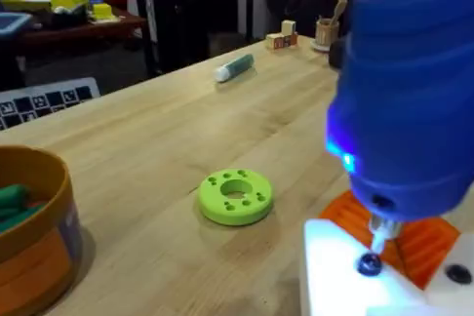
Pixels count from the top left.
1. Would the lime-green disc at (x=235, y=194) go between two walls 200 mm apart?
Yes
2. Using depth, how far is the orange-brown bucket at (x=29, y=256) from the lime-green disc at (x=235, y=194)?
~0.219 m
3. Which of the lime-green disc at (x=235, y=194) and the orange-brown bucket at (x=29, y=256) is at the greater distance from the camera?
The lime-green disc
